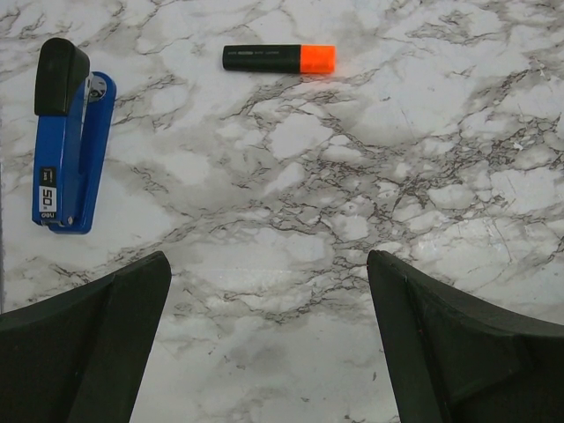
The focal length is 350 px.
To centre the blue stapler in a zoomed-in view, which direction should the image itself be dragged, right or left?
right
Swinging the camera to the right, is the blue stapler lost from view earlier or later than the middle of the current shot?
earlier
